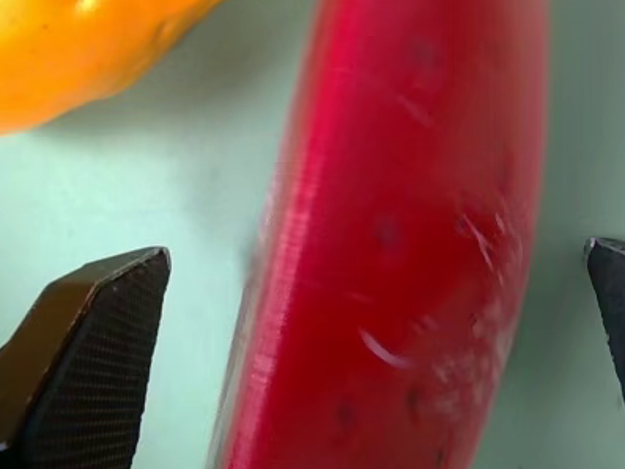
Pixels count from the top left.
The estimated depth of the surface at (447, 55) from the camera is 6.2 centimeters.
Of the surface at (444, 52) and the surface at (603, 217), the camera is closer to the surface at (444, 52).
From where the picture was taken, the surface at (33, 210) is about 13.7 centimeters away.
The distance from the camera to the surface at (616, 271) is 8.9 centimeters.
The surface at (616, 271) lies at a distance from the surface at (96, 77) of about 8.2 centimeters.
